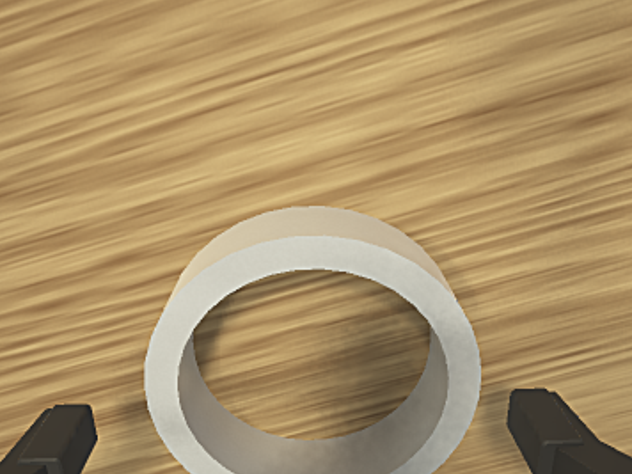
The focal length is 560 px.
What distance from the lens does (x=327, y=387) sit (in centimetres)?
18.4

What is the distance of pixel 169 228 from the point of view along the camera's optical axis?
0.533 ft

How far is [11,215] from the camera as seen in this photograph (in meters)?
0.160

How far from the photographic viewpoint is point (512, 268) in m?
0.169

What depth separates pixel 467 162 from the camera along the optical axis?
0.157 m

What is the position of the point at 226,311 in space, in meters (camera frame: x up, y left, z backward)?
(-0.023, 0.028, -0.173)

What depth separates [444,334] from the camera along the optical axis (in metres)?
0.149

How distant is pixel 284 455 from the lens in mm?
183

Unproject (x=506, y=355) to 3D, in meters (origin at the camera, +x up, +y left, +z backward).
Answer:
(-0.039, -0.062, -0.181)

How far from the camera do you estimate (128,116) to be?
0.495 ft

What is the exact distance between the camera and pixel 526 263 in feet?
0.554
